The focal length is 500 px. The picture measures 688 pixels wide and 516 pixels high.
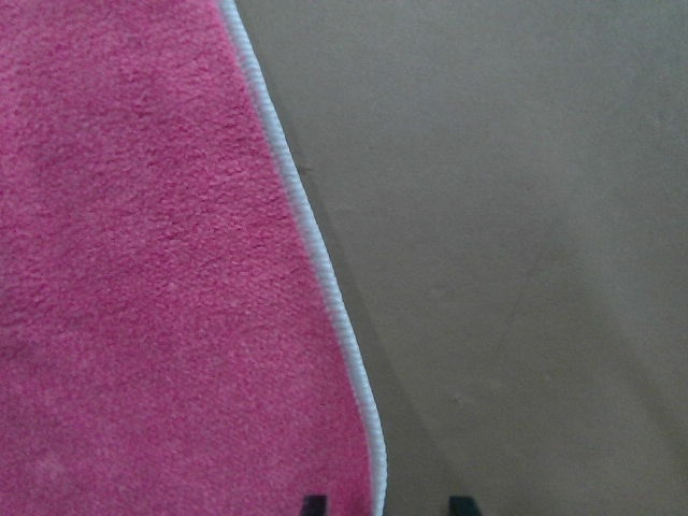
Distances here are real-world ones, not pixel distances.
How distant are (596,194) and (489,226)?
0.118 feet

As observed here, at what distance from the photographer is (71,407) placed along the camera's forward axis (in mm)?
174

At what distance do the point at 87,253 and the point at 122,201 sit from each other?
22 mm

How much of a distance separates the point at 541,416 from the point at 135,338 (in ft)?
0.456

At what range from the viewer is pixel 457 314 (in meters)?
0.165

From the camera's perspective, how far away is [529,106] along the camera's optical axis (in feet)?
0.545

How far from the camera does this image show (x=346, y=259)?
169 mm

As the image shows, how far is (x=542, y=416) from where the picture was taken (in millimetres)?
162

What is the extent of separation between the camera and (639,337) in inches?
6.32

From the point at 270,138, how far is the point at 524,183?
0.087m

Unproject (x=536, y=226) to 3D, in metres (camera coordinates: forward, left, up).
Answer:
(0.164, -0.063, 0.010)

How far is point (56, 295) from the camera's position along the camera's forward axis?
175mm

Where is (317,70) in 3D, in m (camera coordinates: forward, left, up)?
(0.173, 0.010, 0.065)

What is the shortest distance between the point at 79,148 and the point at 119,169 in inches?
0.67

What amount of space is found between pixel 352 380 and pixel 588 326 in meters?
0.079

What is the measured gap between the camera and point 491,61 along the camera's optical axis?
0.550ft

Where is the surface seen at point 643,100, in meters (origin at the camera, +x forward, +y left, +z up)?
(0.163, -0.098, 0.051)

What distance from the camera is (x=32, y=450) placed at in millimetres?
175
